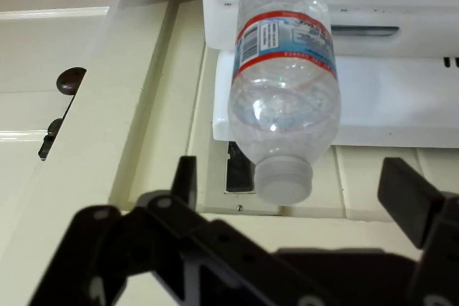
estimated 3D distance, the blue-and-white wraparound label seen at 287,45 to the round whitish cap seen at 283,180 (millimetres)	71
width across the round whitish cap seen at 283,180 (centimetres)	2.9
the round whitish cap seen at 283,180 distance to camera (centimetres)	17.1
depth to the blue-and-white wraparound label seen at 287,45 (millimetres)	187
